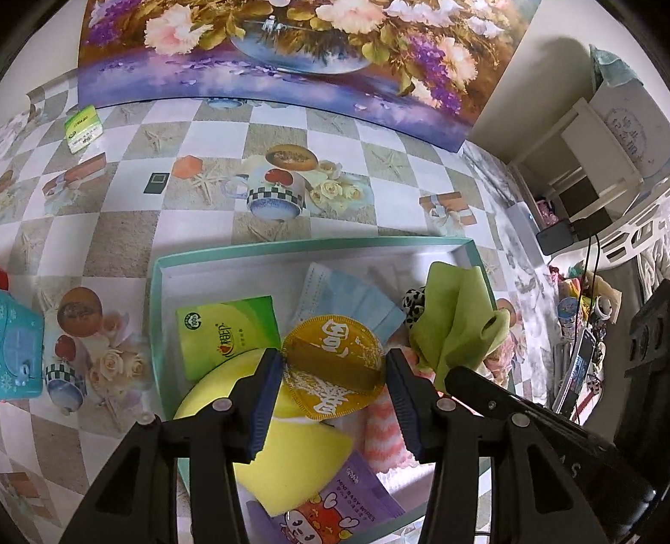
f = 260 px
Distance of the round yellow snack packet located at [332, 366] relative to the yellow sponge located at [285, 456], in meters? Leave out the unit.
0.062
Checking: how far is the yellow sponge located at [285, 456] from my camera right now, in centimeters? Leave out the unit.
11.3
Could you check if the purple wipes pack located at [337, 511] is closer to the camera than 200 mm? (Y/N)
Y
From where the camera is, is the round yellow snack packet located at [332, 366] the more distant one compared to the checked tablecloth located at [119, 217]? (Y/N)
N
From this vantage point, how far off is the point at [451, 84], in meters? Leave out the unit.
0.272
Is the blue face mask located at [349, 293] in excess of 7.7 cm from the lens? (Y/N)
Y
